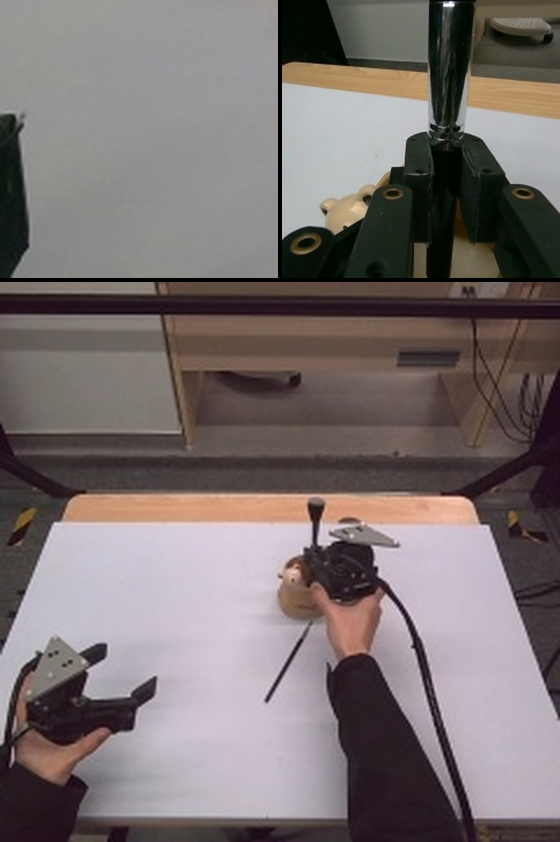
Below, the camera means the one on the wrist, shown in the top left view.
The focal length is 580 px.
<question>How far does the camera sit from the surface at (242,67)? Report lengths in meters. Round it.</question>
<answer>approx. 0.28 m</answer>
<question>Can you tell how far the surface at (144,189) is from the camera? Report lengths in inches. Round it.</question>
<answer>approx. 9 in</answer>
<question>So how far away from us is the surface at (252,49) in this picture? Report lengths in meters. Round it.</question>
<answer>approx. 0.29 m</answer>
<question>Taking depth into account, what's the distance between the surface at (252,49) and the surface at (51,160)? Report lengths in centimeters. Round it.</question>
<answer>approx. 12 cm</answer>
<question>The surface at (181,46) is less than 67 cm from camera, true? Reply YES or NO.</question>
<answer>YES</answer>
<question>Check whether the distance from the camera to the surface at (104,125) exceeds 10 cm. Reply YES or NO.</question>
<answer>YES</answer>
